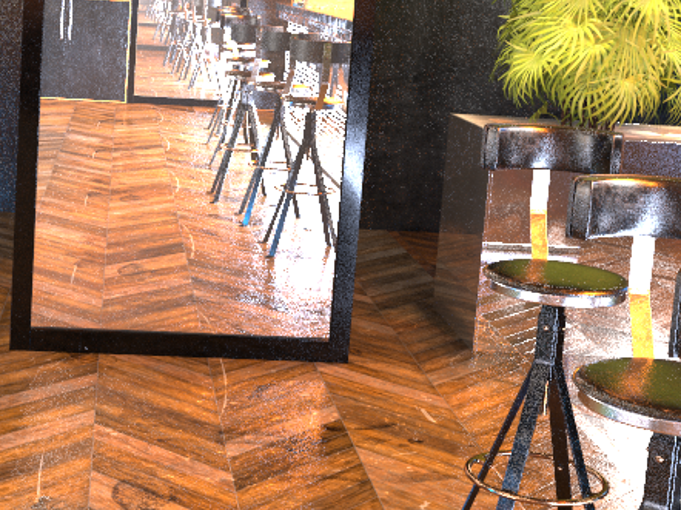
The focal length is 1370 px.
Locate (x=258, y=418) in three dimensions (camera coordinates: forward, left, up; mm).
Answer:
(4441, 268, -526)

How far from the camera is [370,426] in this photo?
4465mm

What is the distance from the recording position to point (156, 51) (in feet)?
15.8

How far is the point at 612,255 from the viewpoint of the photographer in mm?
5476

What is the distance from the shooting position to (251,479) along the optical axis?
154 inches

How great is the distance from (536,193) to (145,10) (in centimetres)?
202

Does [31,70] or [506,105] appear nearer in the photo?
[31,70]

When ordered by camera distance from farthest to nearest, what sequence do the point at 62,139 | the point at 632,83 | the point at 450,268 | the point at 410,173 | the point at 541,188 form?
the point at 410,173 → the point at 450,268 → the point at 632,83 → the point at 62,139 → the point at 541,188

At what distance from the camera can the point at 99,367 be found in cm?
483

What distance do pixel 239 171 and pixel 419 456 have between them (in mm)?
1326

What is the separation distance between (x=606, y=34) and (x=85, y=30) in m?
1.96

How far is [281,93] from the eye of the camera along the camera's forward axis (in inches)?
194

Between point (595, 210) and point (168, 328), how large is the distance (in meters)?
2.90

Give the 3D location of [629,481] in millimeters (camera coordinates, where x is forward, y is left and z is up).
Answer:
(4174, -852, -668)

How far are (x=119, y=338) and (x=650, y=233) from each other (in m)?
2.91

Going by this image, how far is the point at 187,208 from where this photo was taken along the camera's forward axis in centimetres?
496

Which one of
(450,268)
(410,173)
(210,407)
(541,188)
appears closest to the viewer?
(541,188)

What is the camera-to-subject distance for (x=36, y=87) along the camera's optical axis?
187 inches

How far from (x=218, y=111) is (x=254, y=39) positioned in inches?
11.5

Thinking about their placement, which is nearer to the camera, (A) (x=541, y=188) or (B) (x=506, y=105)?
(A) (x=541, y=188)

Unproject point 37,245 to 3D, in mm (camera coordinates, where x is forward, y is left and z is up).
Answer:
(4905, 1099, 32)

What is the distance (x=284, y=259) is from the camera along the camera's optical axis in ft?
16.6

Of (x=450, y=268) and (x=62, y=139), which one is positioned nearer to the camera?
(x=62, y=139)
